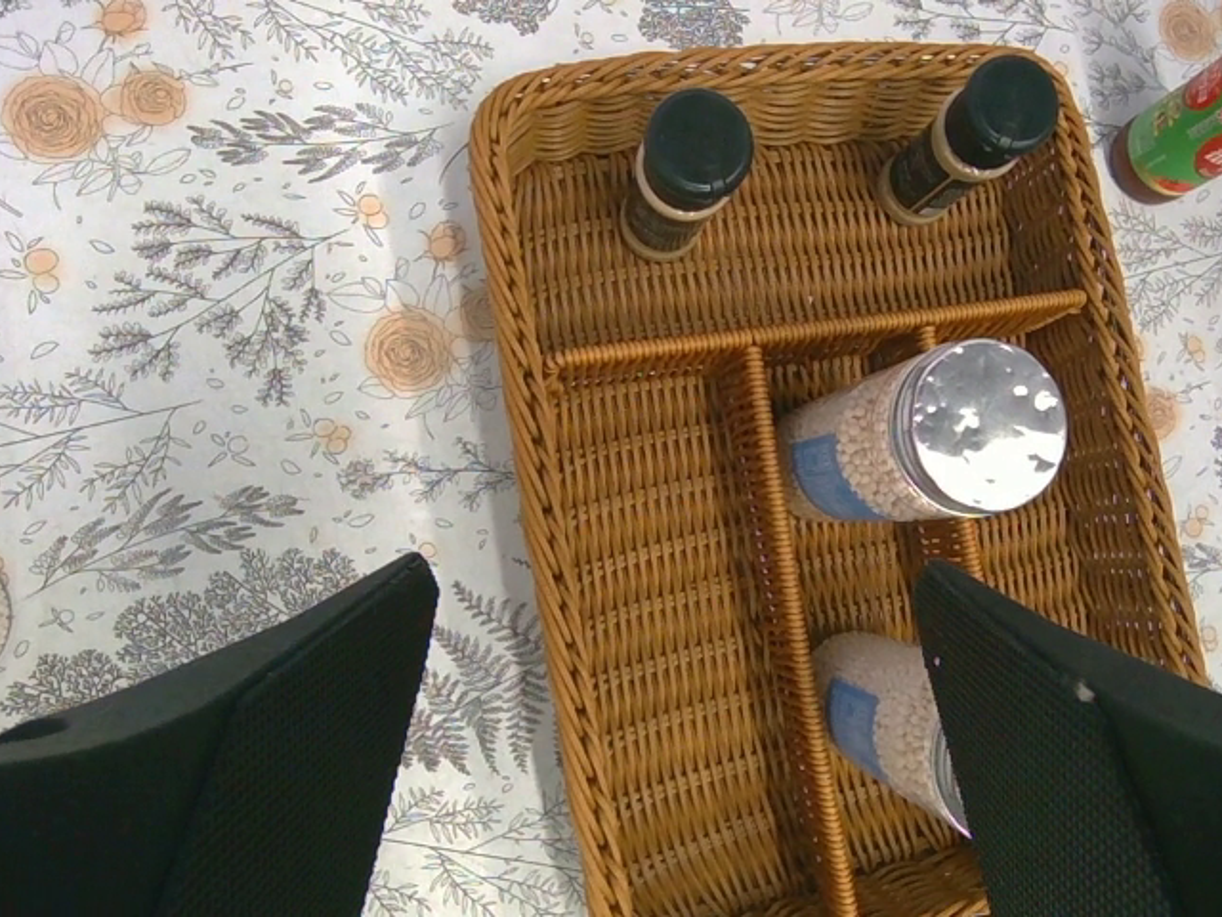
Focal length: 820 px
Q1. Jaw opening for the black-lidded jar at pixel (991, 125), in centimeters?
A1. Roughly 3.7 cm.

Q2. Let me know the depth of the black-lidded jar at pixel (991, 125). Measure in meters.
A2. About 0.324 m from the camera.

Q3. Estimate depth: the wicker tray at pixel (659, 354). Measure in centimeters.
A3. That's 34.2 cm.

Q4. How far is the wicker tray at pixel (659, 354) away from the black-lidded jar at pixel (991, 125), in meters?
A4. Estimated: 0.161 m.

